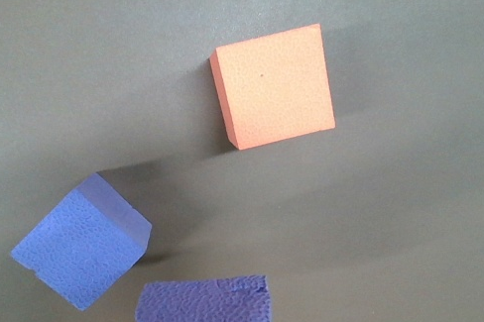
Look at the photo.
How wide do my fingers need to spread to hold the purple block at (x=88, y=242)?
7.6 cm

